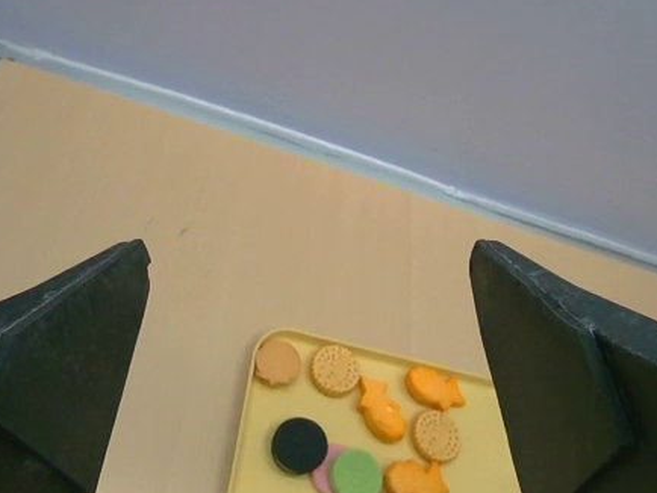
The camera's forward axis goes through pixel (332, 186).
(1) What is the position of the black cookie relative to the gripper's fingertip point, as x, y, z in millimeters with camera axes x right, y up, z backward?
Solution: -21, -198, -343
